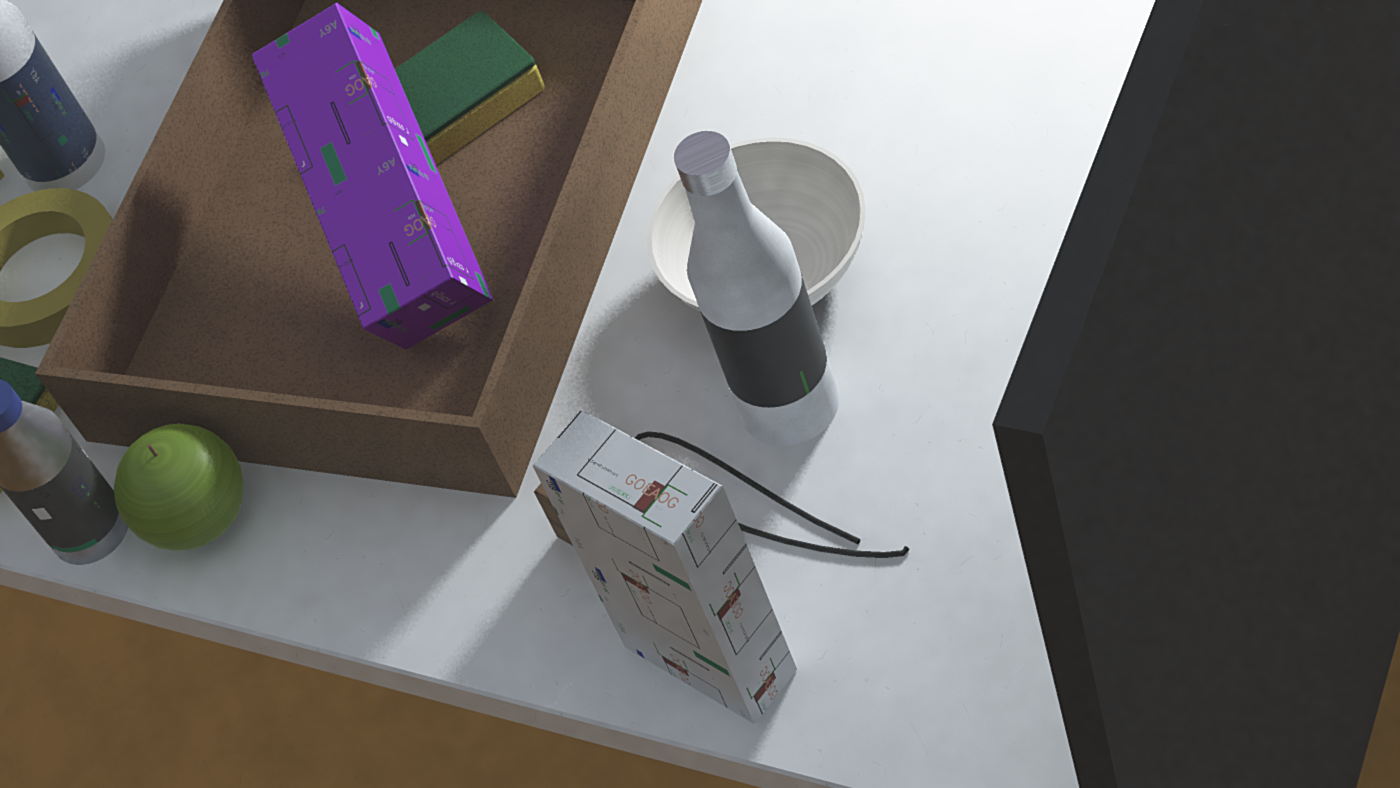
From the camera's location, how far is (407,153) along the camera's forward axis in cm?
155.7

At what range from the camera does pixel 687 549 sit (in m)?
1.239

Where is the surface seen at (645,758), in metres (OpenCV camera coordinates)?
(-0.047, 0.311, 2.158)

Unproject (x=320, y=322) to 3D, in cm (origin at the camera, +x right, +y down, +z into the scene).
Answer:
(-24.2, -4.6, 161.1)

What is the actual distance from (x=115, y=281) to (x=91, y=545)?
178 mm

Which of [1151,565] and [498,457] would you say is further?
[498,457]

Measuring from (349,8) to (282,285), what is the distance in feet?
0.799

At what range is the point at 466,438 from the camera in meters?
1.456

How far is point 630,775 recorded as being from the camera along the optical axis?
215.2 cm

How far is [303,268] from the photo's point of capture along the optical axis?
164.2cm

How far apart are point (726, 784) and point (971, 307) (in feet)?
2.433

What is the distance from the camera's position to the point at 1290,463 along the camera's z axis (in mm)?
1449

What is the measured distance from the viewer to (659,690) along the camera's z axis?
4.601ft

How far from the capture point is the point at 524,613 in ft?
4.764

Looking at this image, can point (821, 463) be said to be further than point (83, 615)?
No

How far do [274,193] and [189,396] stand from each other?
0.223 meters

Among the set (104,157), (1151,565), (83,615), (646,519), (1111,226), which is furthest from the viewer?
(83,615)
